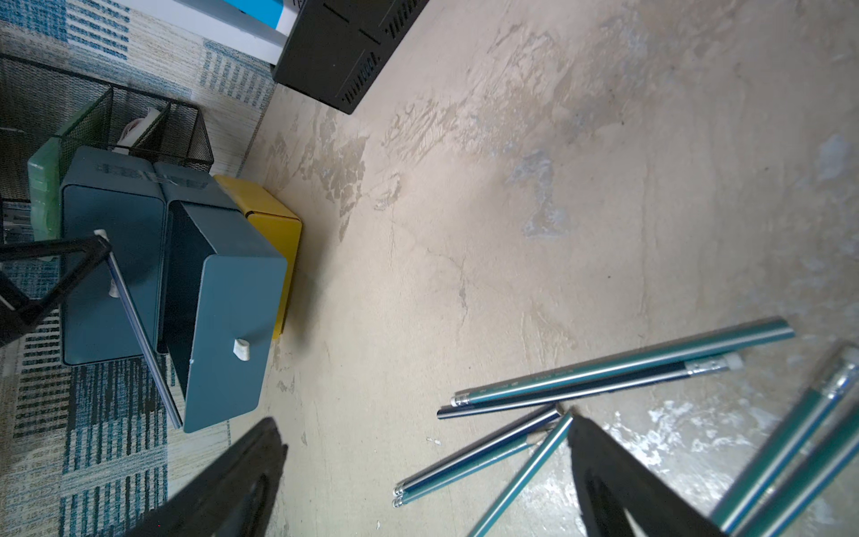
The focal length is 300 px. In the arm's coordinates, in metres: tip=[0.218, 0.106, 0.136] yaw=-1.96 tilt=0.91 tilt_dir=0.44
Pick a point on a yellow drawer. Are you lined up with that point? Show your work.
Yellow drawer: pixel (269, 218)
Where the gripper would land if it went straight down: (567, 371)
Gap right in the image ≈ -0.351 m
Gap up in the image ≈ 0.138 m
Image right, in the arm's axes = (cos(yaw), sin(yaw)) = (cos(-1.96), sin(-1.96)) = (-0.379, -0.925)
Image up, in the arm's axes = (-sin(yaw), cos(yaw)) = (0.925, -0.379)
Move = gap right * image right + gap up * image up = -0.351 * (-0.379, -0.925) + 0.138 * (0.925, -0.379) = (0.261, 0.272) m
New position = tip + move = (0.218, 0.106) + (0.261, 0.272) = (0.479, 0.378) m
Distance to move = sqrt(0.261^2 + 0.272^2) = 0.377 m
Lined up (within 0.02 m)? 0.377 >= 0.02, so no
